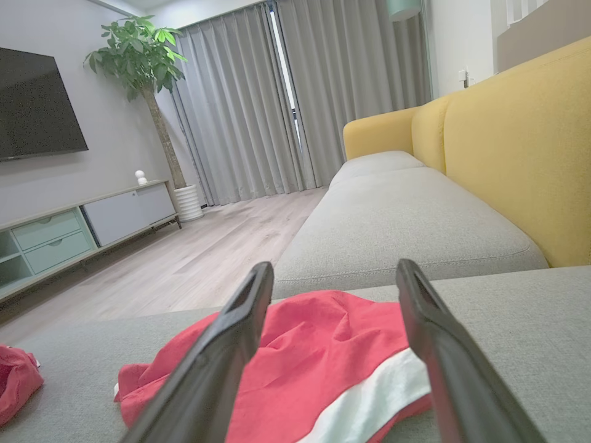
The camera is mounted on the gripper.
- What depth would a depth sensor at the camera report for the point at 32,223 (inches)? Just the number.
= 75.4
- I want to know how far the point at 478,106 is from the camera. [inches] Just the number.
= 35.7
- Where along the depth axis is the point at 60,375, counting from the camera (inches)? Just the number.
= 15.6
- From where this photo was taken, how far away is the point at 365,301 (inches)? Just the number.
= 12.1
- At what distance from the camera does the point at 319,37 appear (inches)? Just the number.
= 129.4
